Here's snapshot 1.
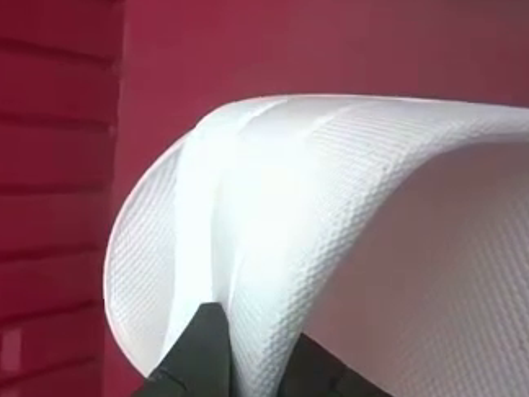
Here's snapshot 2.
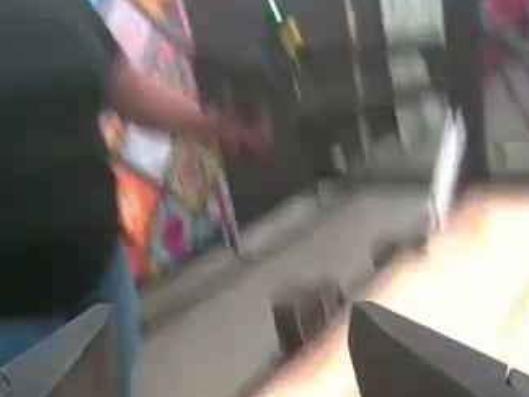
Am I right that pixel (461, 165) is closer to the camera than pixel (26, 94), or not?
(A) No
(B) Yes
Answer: (A) No
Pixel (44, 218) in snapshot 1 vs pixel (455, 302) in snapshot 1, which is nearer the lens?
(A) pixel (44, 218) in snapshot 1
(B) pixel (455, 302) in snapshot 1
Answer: (B) pixel (455, 302) in snapshot 1
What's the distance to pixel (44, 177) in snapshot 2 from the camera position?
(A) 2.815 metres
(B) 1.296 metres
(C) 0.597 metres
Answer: (C) 0.597 metres
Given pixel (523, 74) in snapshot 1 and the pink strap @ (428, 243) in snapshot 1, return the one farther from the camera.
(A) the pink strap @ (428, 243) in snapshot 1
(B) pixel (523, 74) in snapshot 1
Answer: (B) pixel (523, 74) in snapshot 1
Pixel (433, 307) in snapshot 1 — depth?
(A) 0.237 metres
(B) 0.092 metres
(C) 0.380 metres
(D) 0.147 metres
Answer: (D) 0.147 metres
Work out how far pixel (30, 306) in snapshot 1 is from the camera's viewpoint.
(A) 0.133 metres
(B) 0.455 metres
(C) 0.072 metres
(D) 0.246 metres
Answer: (D) 0.246 metres
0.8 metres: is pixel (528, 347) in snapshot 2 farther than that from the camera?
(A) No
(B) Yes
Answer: (A) No
